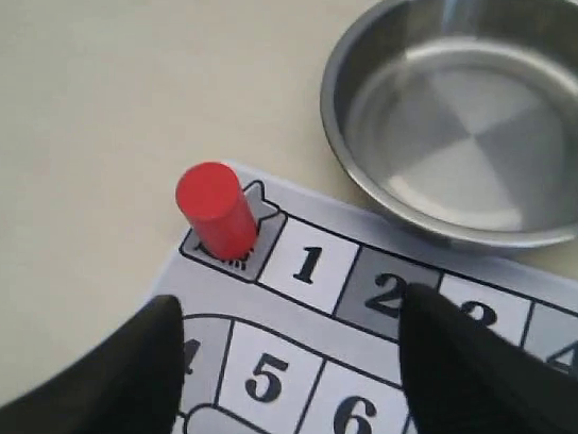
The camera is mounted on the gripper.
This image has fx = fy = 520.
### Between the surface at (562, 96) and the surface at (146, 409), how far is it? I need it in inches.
About 13.2 in, straight-line.

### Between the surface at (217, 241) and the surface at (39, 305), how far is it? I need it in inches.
About 4.6 in, straight-line.

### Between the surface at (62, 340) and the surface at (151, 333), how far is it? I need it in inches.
About 9.1 in, straight-line.

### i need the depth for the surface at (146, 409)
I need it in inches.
2.7 in or so.

